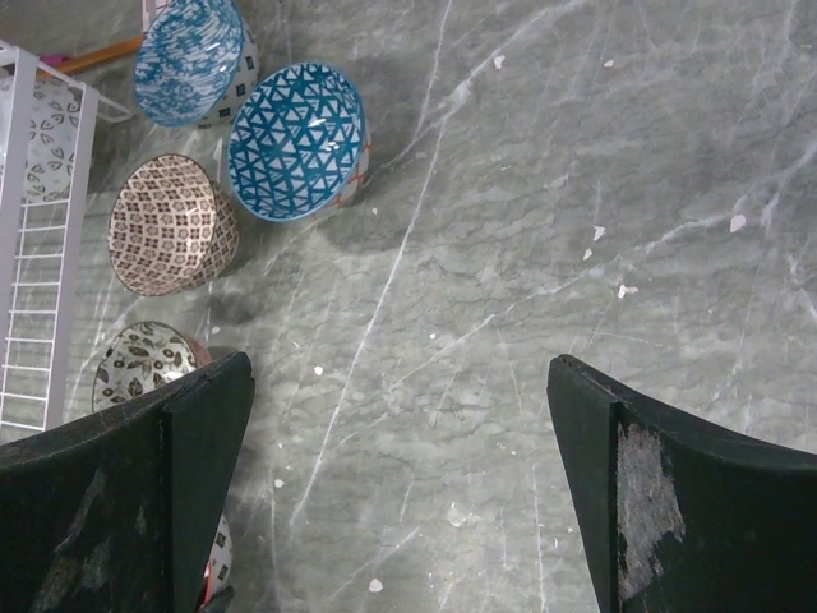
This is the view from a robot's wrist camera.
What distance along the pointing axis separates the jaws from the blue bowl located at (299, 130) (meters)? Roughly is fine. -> 0.28 m.
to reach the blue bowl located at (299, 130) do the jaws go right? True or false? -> False.
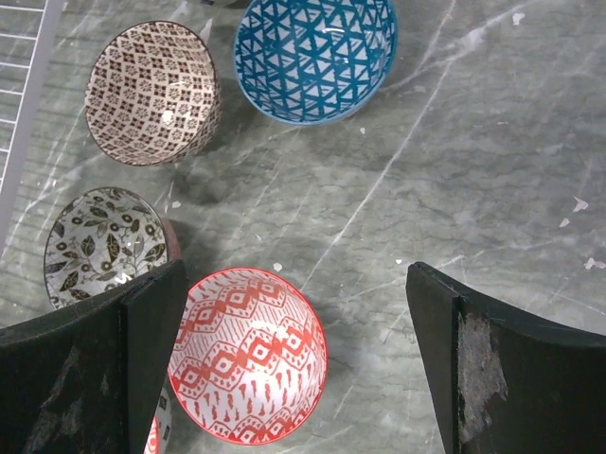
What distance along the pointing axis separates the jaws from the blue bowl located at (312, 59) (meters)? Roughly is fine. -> 0.21 m.
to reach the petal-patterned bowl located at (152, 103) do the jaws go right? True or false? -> False.
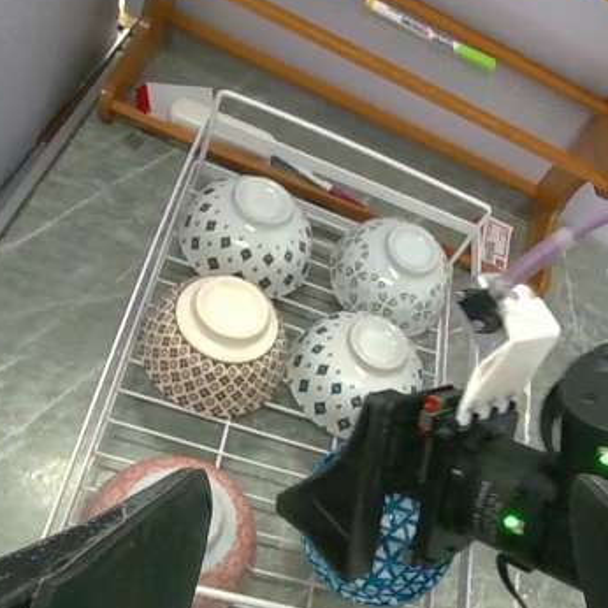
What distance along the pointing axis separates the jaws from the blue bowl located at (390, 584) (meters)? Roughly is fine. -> 0.11 m.
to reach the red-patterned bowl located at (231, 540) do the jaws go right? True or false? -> False.
